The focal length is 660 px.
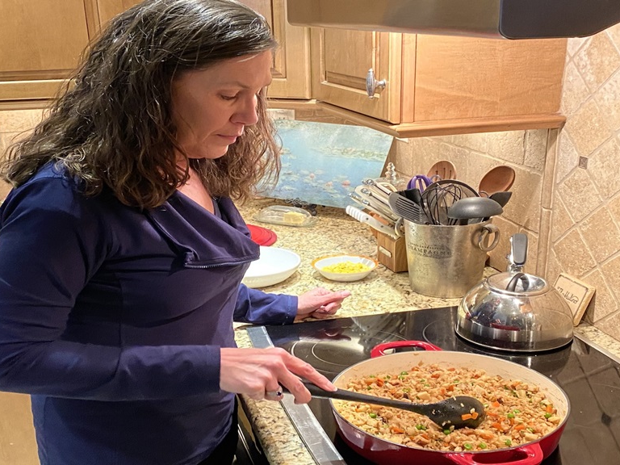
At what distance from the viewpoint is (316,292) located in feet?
4.69

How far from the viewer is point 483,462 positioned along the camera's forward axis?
90 cm

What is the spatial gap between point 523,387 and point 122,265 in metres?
0.69

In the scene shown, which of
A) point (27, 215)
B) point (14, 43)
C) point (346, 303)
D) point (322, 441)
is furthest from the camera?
point (14, 43)

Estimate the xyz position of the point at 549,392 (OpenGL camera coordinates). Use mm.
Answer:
(390, -262, -1089)

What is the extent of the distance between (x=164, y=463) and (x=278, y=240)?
3.50 feet

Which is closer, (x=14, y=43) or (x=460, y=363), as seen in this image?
(x=460, y=363)

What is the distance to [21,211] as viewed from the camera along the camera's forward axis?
79cm

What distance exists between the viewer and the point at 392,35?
130 centimetres

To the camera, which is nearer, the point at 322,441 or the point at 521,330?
the point at 322,441

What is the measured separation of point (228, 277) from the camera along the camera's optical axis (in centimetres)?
102

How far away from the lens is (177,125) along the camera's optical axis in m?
0.87

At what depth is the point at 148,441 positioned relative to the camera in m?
1.02

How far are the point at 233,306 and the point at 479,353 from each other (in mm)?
499

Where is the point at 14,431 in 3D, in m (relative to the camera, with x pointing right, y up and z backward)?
(-0.88, -0.59, -1.91)

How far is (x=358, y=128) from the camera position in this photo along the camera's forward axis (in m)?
2.11

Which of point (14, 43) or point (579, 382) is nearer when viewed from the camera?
point (579, 382)

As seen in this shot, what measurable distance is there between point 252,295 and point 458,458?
62 centimetres

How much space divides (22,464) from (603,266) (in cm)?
171

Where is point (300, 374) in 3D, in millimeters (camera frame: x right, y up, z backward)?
(-14, -206, -947)

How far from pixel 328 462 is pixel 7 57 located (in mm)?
1539

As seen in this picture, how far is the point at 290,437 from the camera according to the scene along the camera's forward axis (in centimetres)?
103

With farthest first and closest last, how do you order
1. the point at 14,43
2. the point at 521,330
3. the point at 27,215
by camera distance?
the point at 14,43 > the point at 521,330 > the point at 27,215
